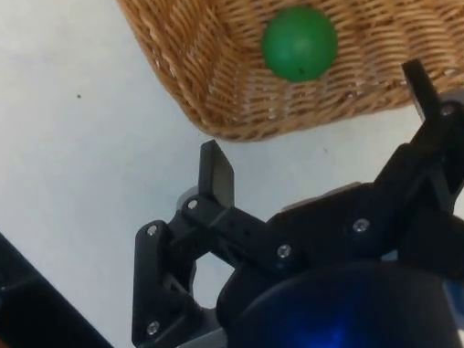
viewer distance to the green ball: 30.8 centimeters
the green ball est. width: 4.3 centimeters
